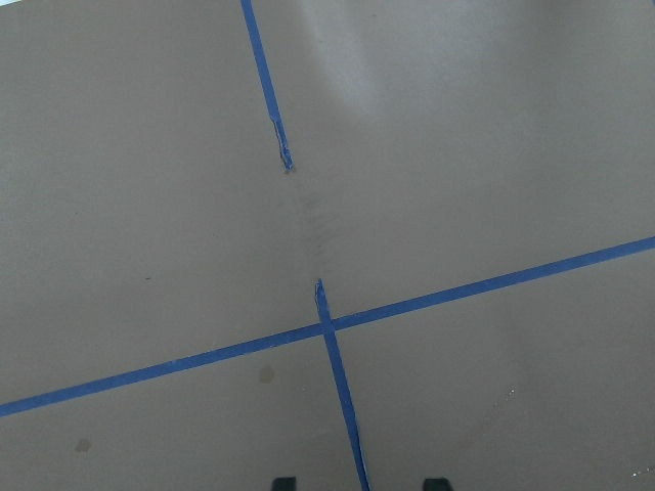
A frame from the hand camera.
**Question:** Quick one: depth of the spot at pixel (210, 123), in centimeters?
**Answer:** 45.6

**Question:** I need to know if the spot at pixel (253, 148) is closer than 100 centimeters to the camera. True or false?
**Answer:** true

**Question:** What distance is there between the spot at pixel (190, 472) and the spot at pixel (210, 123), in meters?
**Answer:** 0.311

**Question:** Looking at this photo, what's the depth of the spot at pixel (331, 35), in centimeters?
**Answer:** 47.3

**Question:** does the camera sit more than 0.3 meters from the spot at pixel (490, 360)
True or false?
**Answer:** true

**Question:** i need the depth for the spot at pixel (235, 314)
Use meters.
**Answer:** 0.416

